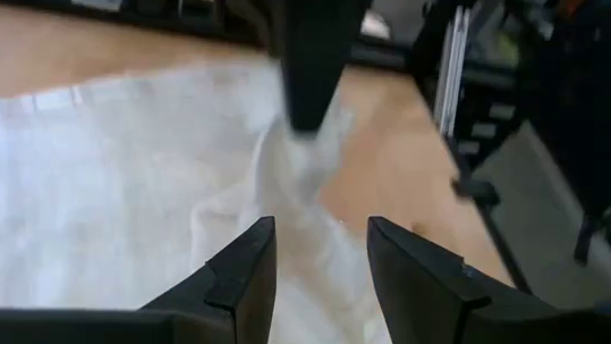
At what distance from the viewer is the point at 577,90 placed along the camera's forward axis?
6.427ft

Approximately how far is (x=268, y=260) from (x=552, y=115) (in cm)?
245.2

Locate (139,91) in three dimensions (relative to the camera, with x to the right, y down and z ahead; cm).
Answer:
(-16.5, -8.0, 35.6)

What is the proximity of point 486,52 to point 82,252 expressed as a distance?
23.63 inches

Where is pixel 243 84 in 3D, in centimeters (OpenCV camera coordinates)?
(-7.1, -9.8, 41.2)

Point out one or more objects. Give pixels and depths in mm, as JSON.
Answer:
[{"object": "towel", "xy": [93, 183], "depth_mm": 278}]

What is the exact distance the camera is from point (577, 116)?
6.396ft

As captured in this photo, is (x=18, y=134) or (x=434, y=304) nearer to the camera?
(x=434, y=304)

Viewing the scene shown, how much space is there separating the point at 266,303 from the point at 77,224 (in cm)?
23.0

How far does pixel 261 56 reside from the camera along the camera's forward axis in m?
0.457

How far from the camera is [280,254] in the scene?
0.948ft

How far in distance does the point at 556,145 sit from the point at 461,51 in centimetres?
196.8

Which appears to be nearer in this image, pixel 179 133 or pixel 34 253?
pixel 34 253

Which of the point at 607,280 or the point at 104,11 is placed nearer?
the point at 104,11

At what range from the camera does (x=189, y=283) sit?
6.6cm

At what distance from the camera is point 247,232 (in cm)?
9.3

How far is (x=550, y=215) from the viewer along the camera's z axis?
1.779m

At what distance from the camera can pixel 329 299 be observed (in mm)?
278
